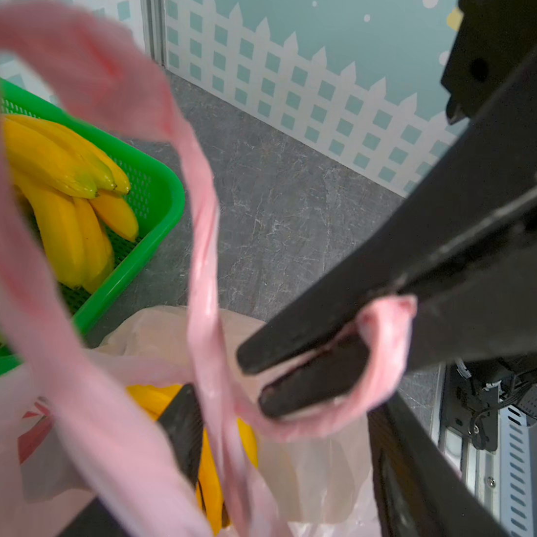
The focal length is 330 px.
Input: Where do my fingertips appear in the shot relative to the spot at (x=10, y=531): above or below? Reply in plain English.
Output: The fingertips appear above the spot at (x=10, y=531) in the shot.
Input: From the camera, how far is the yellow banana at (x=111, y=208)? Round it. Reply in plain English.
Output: The z-distance from the camera to the yellow banana at (x=111, y=208) is 39 cm.
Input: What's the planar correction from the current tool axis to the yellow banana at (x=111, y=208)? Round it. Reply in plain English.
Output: The alignment correction needed for the yellow banana at (x=111, y=208) in the gripper frame is 21 cm to the left and 6 cm down.
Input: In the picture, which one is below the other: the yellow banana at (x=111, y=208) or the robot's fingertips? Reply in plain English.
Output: In the picture, the robot's fingertips are below the yellow banana at (x=111, y=208).
